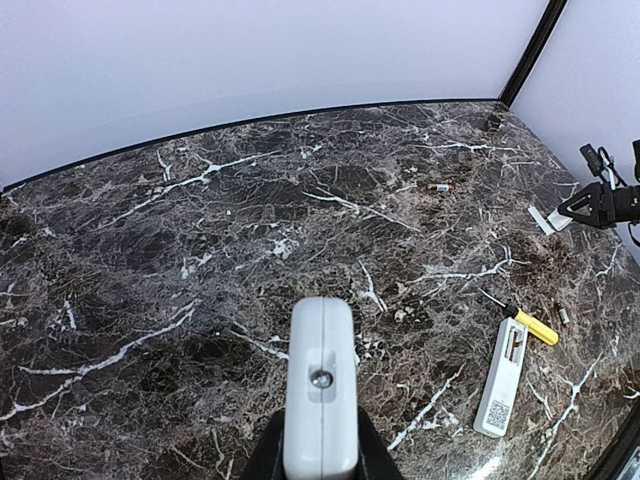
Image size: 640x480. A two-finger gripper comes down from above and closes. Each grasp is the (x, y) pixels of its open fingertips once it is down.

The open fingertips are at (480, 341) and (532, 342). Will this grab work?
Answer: Yes

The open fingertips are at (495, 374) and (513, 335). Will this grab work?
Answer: No

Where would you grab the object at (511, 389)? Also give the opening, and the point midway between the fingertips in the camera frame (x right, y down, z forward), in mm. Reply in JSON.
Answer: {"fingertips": [[475, 358], [526, 374]], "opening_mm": 82, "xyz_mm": [229, 151, 351]}

